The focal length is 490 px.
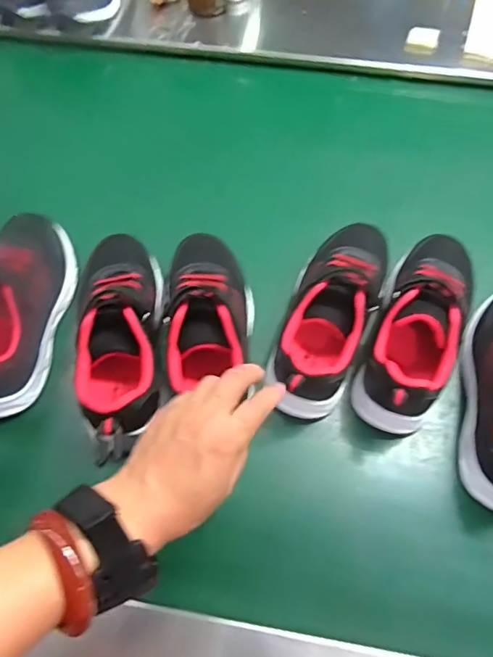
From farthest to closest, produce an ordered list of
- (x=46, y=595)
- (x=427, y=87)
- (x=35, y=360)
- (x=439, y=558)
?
(x=427, y=87) → (x=35, y=360) → (x=439, y=558) → (x=46, y=595)

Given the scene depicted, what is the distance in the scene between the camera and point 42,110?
0.907 m

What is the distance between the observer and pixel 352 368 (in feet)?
1.655

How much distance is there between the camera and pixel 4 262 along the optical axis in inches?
19.33

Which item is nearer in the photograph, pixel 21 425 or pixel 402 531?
pixel 402 531

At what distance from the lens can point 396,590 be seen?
429 millimetres

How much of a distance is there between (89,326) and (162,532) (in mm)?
224

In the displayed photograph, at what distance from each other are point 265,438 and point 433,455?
6.36 inches

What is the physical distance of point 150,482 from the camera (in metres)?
0.301

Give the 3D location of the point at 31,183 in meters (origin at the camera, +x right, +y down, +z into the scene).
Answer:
(-0.421, -0.285, 0.955)

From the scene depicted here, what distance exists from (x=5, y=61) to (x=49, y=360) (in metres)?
0.639

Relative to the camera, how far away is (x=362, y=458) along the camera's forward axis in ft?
1.556

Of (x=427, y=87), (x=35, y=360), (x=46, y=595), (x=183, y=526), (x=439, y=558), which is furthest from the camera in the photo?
(x=427, y=87)

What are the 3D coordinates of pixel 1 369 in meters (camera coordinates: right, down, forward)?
(-0.230, 0.038, 0.457)

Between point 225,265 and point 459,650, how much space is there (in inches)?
16.34

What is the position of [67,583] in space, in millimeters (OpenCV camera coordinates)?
(-96, 136, 261)

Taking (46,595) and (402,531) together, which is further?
(402,531)

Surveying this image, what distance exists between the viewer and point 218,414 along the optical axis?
324mm

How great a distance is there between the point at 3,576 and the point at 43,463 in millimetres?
280

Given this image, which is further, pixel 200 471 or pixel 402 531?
pixel 402 531

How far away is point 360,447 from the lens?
0.479m

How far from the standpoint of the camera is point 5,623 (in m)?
0.242

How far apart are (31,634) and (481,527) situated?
0.372 m
